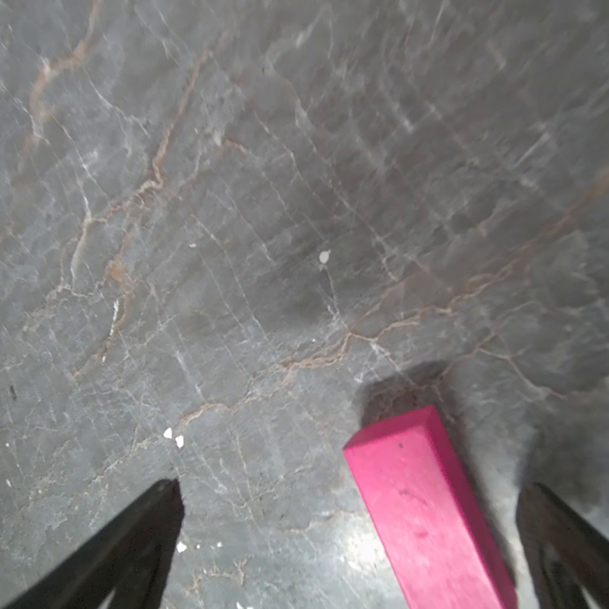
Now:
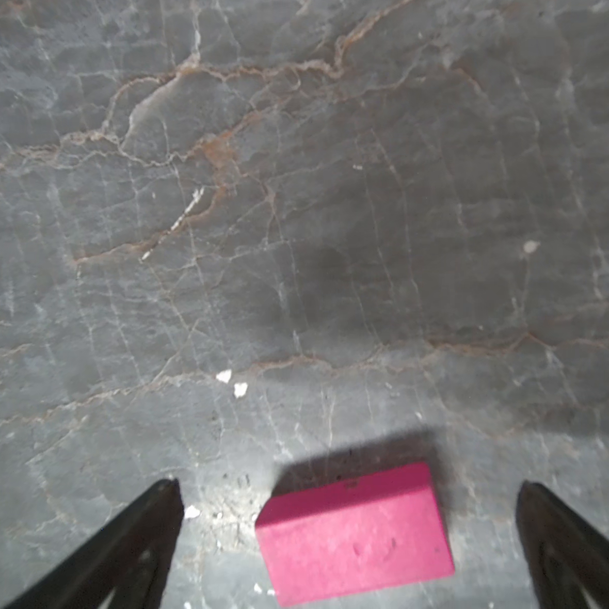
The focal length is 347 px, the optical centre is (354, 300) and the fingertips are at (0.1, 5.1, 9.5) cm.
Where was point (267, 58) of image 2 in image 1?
[121, 194]
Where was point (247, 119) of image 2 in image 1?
[125, 241]
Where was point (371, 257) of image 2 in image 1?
[223, 310]
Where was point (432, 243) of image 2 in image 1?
[256, 283]
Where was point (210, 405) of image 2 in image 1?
[167, 458]
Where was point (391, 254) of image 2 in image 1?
[234, 302]
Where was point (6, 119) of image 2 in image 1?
[21, 298]
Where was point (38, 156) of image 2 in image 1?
[40, 314]
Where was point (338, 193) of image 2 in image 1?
[188, 270]
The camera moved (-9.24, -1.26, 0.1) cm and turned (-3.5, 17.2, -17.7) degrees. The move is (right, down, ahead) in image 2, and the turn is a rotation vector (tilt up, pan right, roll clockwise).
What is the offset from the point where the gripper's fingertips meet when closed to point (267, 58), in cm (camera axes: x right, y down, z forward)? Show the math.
In image 1: (121, 194)
Lens distortion: small
With the camera's turn undone = (121, 194) rotated by (3.5, -17.2, 17.7) degrees = (-16, 26)
Disparity in x = -16 - 267 = -283 px
Pixels from centre = -16 - 354 = -370 px
Depth = (focal length · move right - pixels from centre · move ahead) / disparity = (347 · (-9.24) - (-370) · 0.1) / (-283) = (-3206.28 - (-37)) / (-283) = -3169.28 / (-283) = 11.2 cm
Right of the camera ≈ -2.8 cm
Down from the camera ≈ -7.3 cm
Offset = (right, down, depth) - fingertips = (-2.8, -7.3, 11.2) - (0.1, 5.1, 9.5) = (-2.9, -12.4, 1.7) cm
Is that point where the fingertips would close? no
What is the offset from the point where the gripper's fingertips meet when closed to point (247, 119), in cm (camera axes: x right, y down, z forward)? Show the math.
In image 1: (125, 241)
Lens distortion: small
With the camera's turn undone = (125, 241) rotated by (3.5, -17.2, 17.7) degrees = (-28, 89)
Disparity in x = -28 - 247 = -275 px
Pixels from centre = -28 - 354 = -382 px
Depth = (focal length · move right - pixels from centre · move ahead) / disparity = (347 · (-9.24) - (-382) · 0.1) / (-275) = (-3206.28 - (-38.2)) / (-275) = -3168.08 / (-275) = 11.5 cm
Right of the camera ≈ -3.5 cm
Down from the camera ≈ -5.6 cm
Offset = (right, down, depth) - fingertips = (-3.5, -5.6, 11.5) - (0.1, 5.1, 9.5) = (-3.6, -10.7, 2.0) cm
Is that point where the fingertips would close? no
